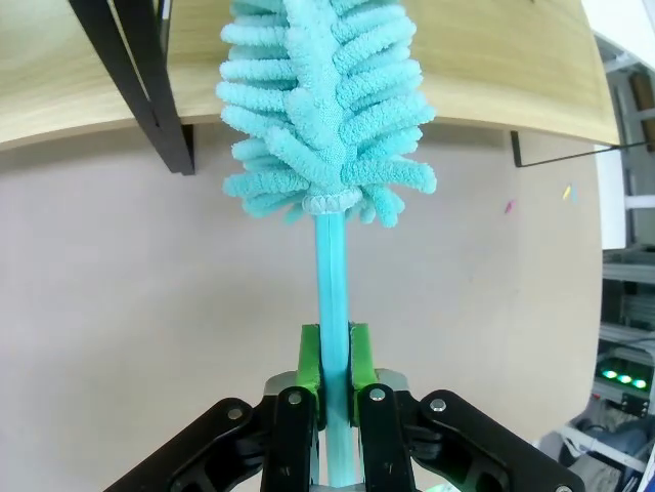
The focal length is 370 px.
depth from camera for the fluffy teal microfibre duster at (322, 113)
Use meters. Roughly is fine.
It's roughly 0.10 meters from the lens.
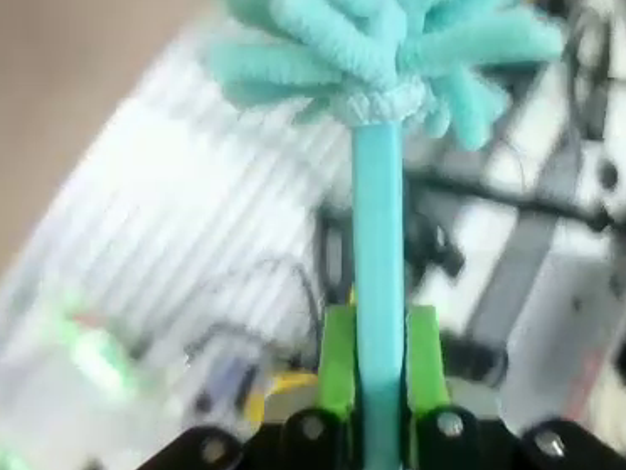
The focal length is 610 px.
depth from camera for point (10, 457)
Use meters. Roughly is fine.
It's roughly 0.54 meters from the lens.
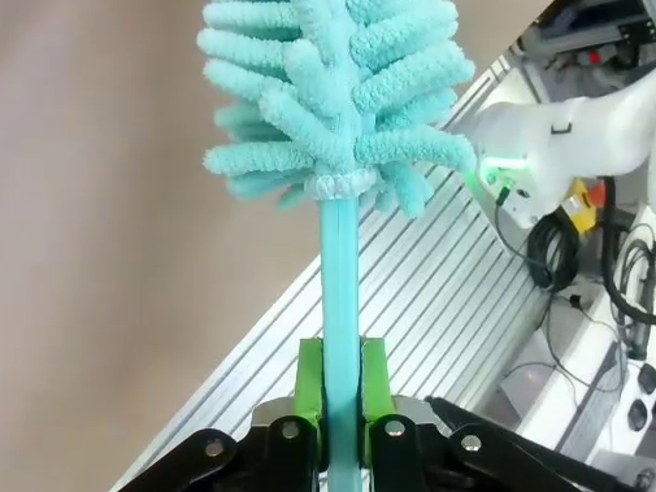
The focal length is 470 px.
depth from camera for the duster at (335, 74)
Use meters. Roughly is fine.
It's roughly 0.10 meters from the lens.
